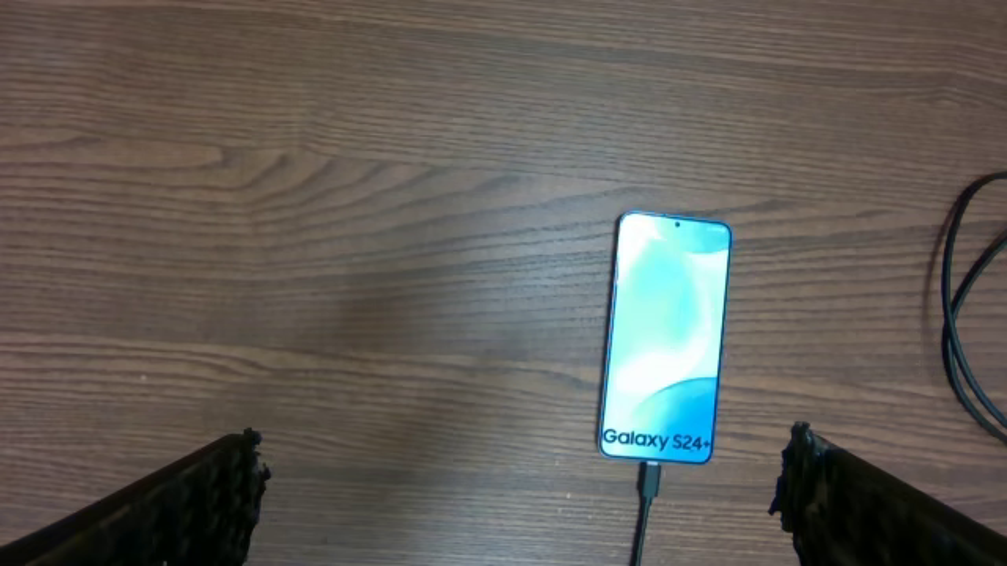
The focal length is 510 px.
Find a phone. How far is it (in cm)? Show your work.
Location: (672, 250)
Endpoints: (654, 460), (676, 217)
Apparent size = sqrt((676 - 654)^2 + (460 - 217)^2) = 244 px
Actual size ≈ 15.6 cm
Distance from the camera = focal length * actual size / apparent size = 510 * 15.6 / 244 = 32.6 cm
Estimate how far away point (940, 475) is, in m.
0.348
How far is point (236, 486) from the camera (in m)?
0.087
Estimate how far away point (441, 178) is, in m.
0.327
